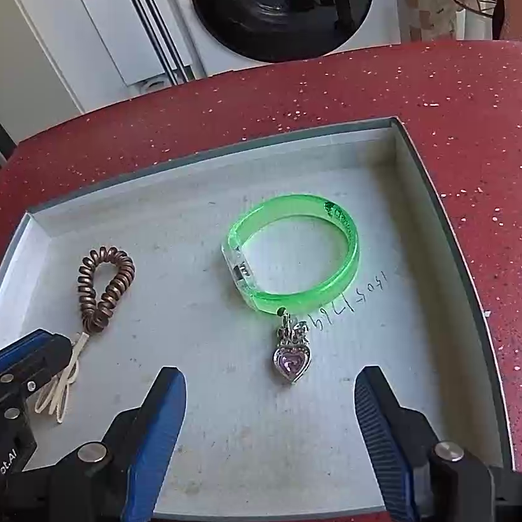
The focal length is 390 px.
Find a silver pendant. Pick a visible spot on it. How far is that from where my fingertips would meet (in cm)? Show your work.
Where the fingertips would meet: pixel (271, 386), depth: about 12.9 cm
Silver pendant: pixel (291, 359), depth: about 18.1 cm
Ahead = object depth - fingertip depth = 18.1 - 12.9 = 5.2 cm
Right of the fingertips: about 1.0 cm
Down from the fingertips: about 0.1 cm
Total distance = sqrt(ahead^2 + right^2 + down^2) = sqrt(5.2^2 + 1.0^2 + 0.1^2) = 5.3 cm
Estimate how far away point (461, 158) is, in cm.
23.7
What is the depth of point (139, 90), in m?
1.139
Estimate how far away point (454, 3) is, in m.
0.637
